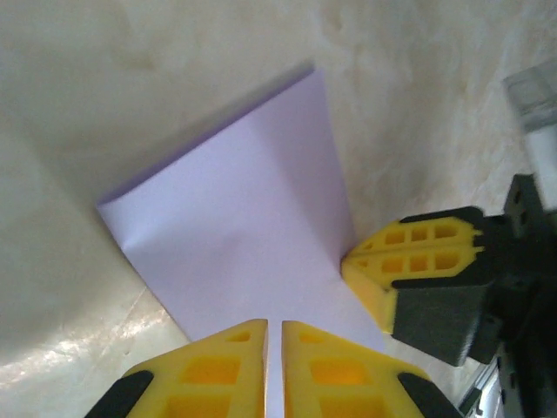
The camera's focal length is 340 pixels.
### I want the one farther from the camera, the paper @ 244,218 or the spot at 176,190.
the paper @ 244,218

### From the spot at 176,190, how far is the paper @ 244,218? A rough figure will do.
about 3 cm

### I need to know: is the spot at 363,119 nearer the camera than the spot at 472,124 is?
yes

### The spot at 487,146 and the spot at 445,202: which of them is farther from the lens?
the spot at 487,146

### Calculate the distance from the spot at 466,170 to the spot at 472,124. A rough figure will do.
about 4 cm

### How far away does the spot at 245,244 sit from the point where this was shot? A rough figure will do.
about 13 cm

